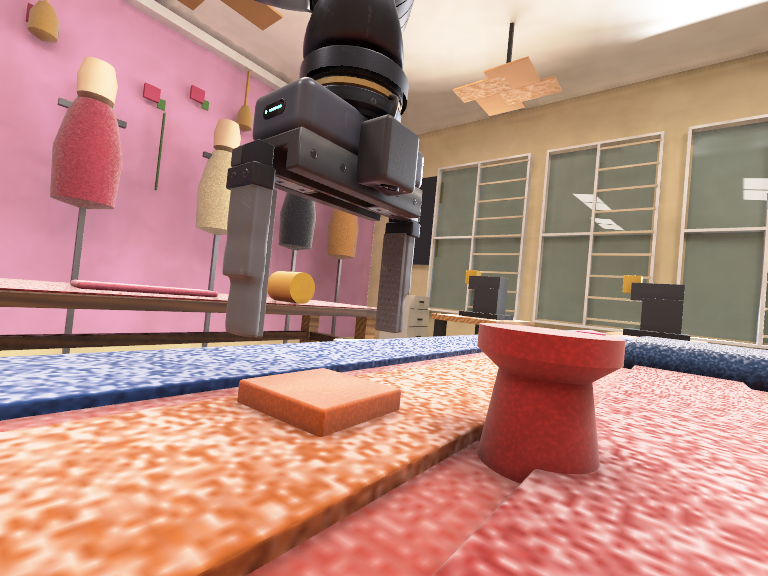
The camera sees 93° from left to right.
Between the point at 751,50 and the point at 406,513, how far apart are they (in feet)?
18.257

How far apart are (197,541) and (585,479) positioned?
0.149 meters

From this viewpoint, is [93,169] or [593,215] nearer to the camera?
[93,169]

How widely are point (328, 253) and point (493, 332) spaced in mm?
4994

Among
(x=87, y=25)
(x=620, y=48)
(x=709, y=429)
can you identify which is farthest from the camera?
(x=620, y=48)

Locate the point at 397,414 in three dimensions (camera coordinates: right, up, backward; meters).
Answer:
(0.008, -0.076, -0.219)

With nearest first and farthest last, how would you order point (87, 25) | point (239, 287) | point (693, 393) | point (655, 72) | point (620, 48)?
point (239, 287), point (693, 393), point (87, 25), point (620, 48), point (655, 72)

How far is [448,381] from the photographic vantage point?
12.83 inches

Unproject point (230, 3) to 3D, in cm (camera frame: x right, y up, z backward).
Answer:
(-116.2, 215.3, -277.0)

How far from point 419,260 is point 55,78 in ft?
14.835

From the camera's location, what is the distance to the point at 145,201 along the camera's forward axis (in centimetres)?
375.5

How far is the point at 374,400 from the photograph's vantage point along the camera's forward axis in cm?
20.7

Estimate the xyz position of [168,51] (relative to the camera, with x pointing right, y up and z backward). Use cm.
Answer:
(-225.9, 247.9, -383.6)

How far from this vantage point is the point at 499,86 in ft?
11.414

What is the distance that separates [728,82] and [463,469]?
215.15 inches

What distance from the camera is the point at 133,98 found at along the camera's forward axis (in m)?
3.620

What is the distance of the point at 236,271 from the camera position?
0.580 feet

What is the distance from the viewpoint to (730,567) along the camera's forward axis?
4.23 inches

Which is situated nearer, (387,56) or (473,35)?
(387,56)

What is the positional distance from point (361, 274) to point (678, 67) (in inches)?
189.94

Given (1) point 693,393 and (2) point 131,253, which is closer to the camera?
(1) point 693,393

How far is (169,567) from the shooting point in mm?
87

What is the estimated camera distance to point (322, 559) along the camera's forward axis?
0.347 feet
